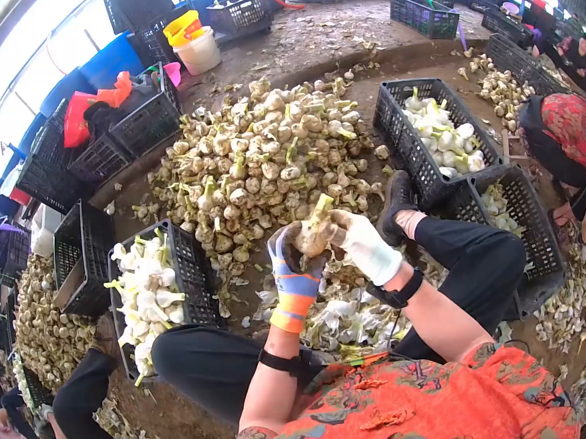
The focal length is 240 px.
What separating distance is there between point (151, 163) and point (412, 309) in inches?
43.52

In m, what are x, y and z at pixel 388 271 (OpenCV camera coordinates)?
(0.137, 0.075, 0.326)

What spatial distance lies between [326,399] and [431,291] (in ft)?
0.716

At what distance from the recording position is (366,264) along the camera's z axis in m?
0.333

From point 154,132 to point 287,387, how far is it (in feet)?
3.318

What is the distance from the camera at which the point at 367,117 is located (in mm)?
938

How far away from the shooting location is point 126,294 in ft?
1.866

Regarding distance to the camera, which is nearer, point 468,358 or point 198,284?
point 468,358

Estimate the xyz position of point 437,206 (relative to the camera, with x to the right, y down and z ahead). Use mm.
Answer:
(502, -48, 741)

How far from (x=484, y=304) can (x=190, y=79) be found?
1571 mm

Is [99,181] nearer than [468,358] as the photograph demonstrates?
No

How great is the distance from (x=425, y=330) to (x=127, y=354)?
75.4 cm

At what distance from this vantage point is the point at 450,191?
65.3 centimetres

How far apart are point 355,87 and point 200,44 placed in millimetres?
826

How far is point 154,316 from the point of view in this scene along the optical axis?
1.621 ft

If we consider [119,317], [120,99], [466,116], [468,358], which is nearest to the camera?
[468,358]

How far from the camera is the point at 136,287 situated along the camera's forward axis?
20.80 inches

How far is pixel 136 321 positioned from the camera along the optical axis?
0.466 m

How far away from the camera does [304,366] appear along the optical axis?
0.376 metres

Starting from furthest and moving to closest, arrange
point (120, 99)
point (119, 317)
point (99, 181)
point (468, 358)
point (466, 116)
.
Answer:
point (99, 181) > point (120, 99) > point (466, 116) > point (119, 317) > point (468, 358)

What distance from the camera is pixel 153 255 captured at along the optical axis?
52.8 centimetres

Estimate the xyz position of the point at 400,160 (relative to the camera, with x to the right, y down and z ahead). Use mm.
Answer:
(388, -216, 810)

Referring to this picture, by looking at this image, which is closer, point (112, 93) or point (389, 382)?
point (389, 382)
